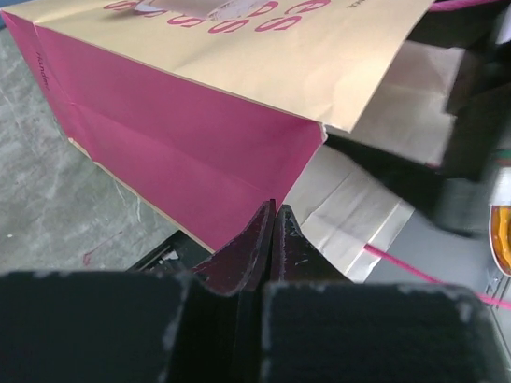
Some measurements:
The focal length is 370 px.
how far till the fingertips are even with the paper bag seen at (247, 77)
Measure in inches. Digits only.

1.0

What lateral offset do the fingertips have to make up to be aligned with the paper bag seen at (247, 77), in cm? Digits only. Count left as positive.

1.0

